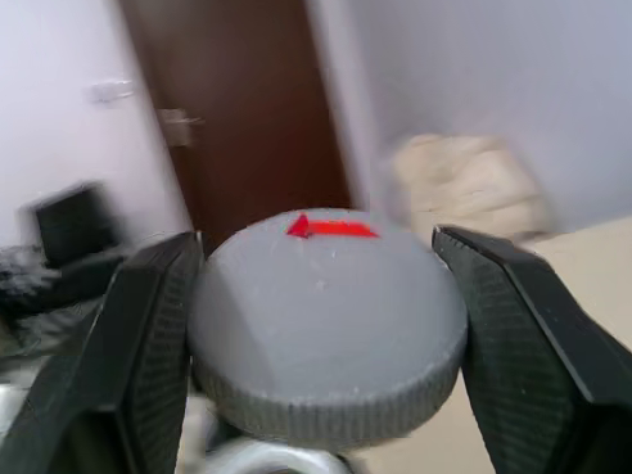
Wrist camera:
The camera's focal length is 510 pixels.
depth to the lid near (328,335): 7.9 cm
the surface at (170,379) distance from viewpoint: 7.4 cm
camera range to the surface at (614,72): 81.0 cm
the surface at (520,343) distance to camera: 7.2 cm
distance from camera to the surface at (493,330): 8.0 cm
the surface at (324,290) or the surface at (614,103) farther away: the surface at (614,103)
